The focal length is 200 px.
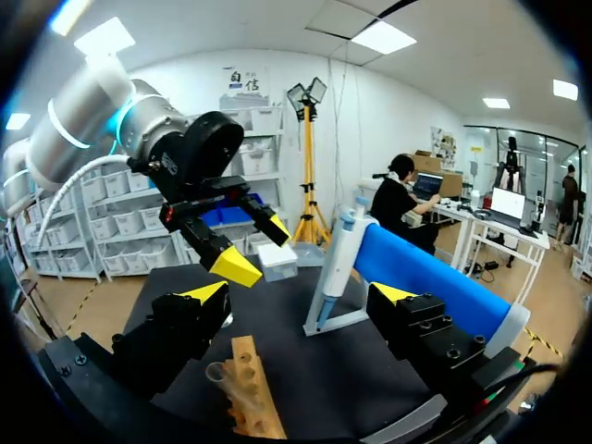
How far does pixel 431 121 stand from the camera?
3.06 meters

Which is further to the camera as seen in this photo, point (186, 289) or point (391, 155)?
point (391, 155)

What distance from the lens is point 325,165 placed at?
2.52 metres

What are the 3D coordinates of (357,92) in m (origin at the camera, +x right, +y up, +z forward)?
(0.859, 1.834, 2.406)

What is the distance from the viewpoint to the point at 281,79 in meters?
2.03

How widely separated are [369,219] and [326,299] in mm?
131

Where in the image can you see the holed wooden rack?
[252, 388]

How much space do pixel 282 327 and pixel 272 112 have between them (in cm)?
177.9

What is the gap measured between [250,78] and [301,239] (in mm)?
2018

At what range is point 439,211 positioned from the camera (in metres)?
1.35

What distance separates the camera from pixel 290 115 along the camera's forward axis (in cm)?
215.5

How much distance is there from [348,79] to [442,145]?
8.859ft

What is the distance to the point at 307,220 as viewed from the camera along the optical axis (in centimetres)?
186.5

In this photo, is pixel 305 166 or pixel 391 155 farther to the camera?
pixel 391 155

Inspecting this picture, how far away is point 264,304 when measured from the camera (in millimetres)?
463

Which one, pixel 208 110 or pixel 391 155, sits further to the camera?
pixel 391 155

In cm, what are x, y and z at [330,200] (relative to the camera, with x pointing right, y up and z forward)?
(42.5, 21.7, 267.4)

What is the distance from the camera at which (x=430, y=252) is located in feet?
4.61
